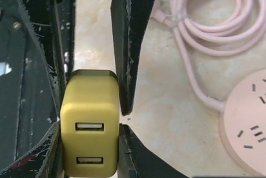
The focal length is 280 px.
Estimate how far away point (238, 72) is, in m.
0.309
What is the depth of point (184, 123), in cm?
30.8
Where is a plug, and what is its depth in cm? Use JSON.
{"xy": [89, 124], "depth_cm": 12.0}
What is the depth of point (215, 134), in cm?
29.7
